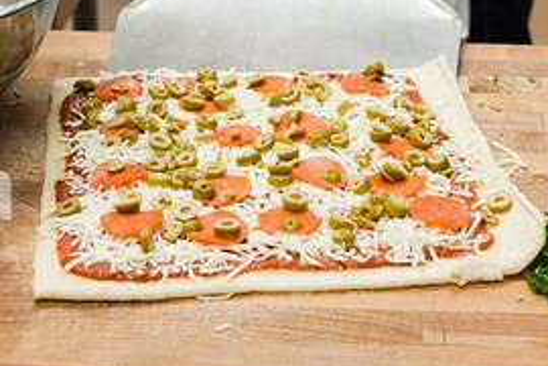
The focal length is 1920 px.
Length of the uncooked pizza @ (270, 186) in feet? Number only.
1.4

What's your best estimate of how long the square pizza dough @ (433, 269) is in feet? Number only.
1.4

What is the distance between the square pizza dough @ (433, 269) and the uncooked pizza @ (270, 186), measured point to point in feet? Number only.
0.6

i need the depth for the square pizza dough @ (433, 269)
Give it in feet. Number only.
5.3

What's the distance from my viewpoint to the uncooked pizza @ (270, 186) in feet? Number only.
5.6

